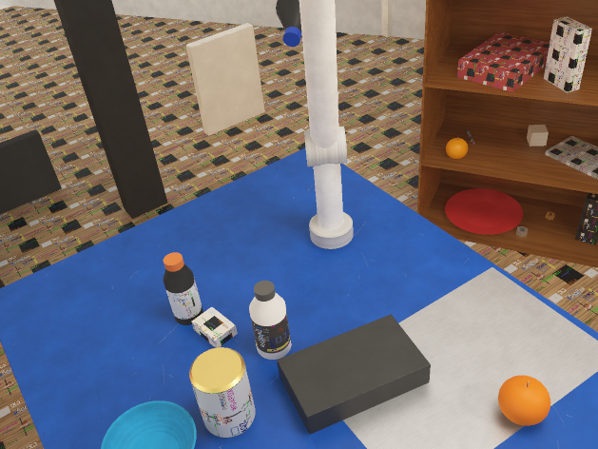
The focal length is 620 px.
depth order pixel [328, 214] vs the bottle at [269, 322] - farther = pixel [328, 214]
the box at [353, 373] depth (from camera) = 86.4 cm
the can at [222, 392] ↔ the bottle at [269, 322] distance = 14.4 cm
